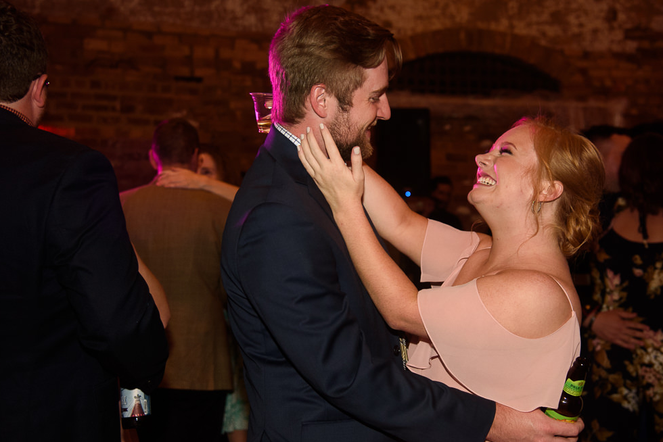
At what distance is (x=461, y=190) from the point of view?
227 inches

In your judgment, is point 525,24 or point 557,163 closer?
point 557,163

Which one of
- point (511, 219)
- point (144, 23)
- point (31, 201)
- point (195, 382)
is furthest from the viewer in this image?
point (144, 23)

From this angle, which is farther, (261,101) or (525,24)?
(525,24)

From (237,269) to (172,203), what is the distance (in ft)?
6.35

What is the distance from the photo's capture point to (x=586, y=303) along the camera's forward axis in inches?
143

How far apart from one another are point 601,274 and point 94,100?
13.1 feet

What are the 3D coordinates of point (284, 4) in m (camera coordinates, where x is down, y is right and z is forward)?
(-1.83, -0.39, 5.34)

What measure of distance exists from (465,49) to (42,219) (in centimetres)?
484

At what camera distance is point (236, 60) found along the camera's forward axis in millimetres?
5330

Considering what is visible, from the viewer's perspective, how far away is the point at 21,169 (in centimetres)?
148

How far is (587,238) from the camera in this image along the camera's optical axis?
1.77 metres

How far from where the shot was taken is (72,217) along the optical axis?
149 cm

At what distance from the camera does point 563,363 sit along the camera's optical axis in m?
1.54

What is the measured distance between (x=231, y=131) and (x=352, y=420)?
4.15 meters

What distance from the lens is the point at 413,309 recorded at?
60.0 inches

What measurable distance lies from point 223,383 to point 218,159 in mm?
1594

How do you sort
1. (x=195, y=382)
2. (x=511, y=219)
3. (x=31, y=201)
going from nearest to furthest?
1. (x=31, y=201)
2. (x=511, y=219)
3. (x=195, y=382)

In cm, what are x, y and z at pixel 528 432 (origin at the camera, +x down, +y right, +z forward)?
(51, 48, 150)

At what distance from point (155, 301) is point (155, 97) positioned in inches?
143

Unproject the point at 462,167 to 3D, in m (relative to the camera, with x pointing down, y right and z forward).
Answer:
(-0.50, 1.22, 5.79)

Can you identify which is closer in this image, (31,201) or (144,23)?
(31,201)

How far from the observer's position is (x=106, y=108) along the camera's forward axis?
511 cm
